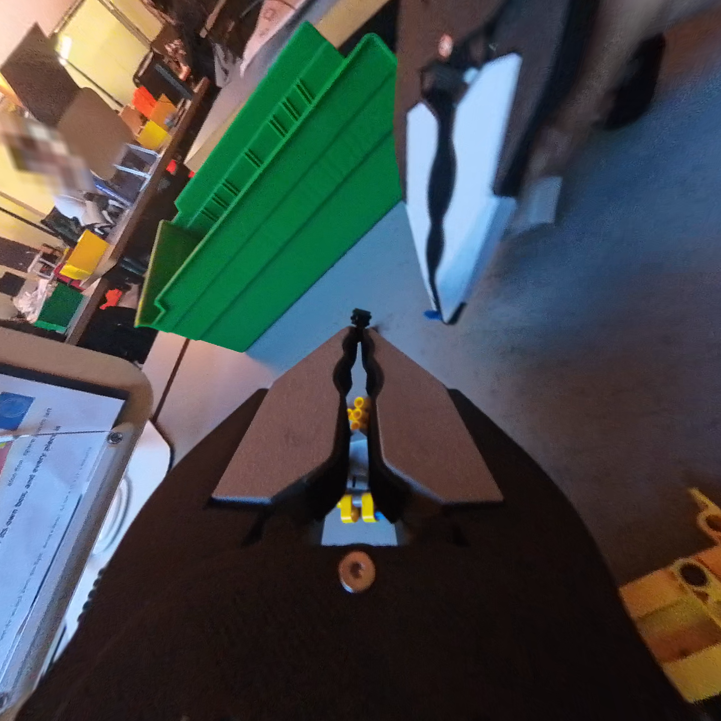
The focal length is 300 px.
What depth would a depth sensor at the camera report for the spot at x=169, y=375?
=> Approx. 18.2 in.
Which object lies further away from the lens, the green plastic bin at pixel x=281, y=209 or the blue pin at pixel x=430, y=314?
=> The green plastic bin.
Along the viewing direction, how far away is the tablet at pixel x=49, y=469?
=> Approx. 10.6 in.
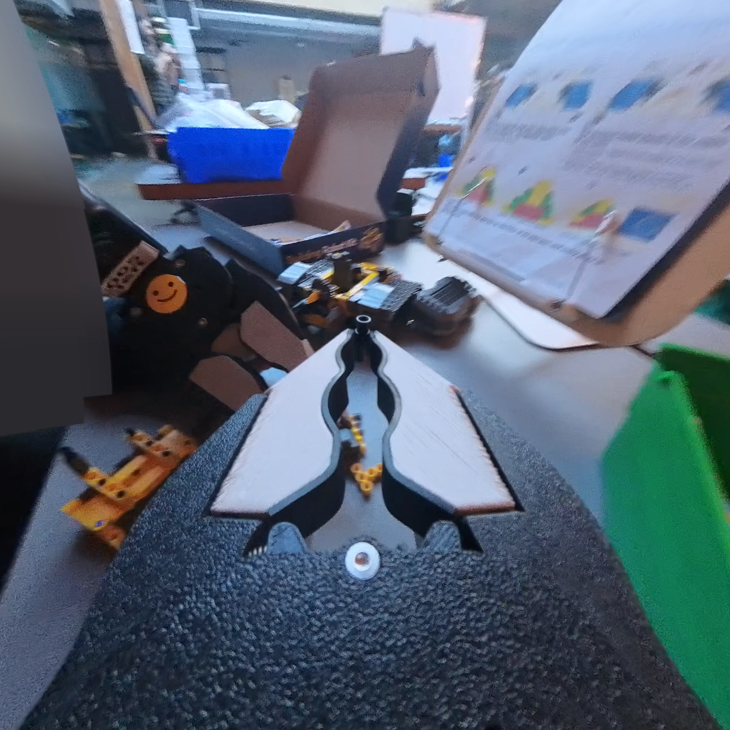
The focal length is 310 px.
What depth would a depth sensor at the camera report for the yellow beam assembly at pixel x=118, y=474?
=> Approx. 8.0 in.
Which object lies further away from the lens, the open cardboard box at pixel x=327, y=197 or the green bin at pixel x=671, y=494?
=> The open cardboard box.
Along the viewing direction, how far away is the instruction board at pixel x=592, y=158?
=> Approx. 11.9 in.
